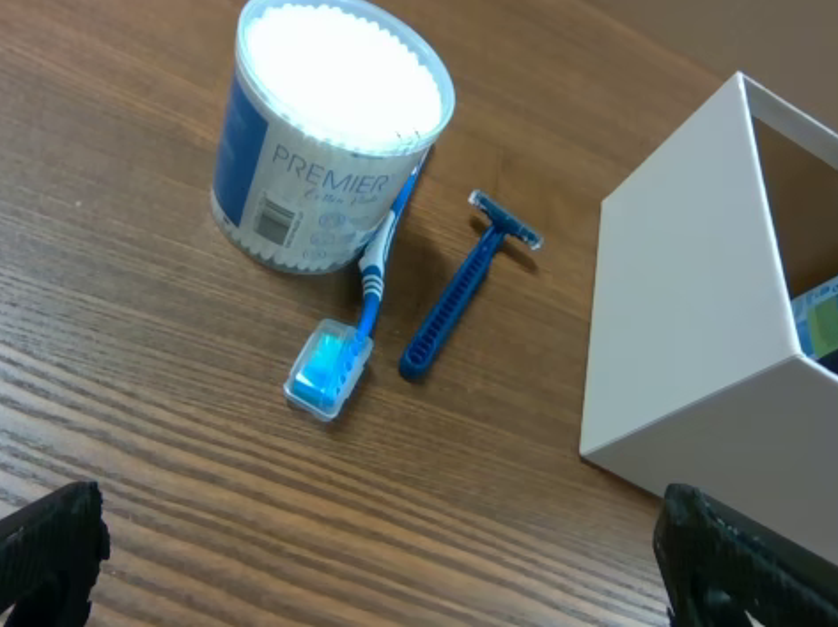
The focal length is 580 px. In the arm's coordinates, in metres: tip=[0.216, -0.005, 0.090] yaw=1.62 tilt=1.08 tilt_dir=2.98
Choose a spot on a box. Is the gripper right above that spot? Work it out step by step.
Box: pixel (759, 204)
Going straight down, the gripper lands at: (252, 593)
Offset right in the picture ≈ 0.156 m
Offset up in the picture ≈ 0.132 m
Picture right, in the arm's axes = (cos(yaw), sin(yaw)) = (cos(1.62), sin(1.62)) = (-0.049, 0.999)
Picture up, in the arm's axes = (-sin(yaw), cos(yaw)) = (-0.999, -0.049)
Move = offset right × picture right + offset up × picture up = 0.156 × (-0.049, 0.999) + 0.132 × (-0.999, -0.049) = (-0.140, 0.149) m
Target = tip + move = (0.216, -0.005) + (-0.140, 0.149) = (0.076, 0.144) m
Length of the move = √((-0.140)² + 0.149²) = 0.204 m
Lined up (within 0.02 m)? 0.204 ≥ 0.02, so no
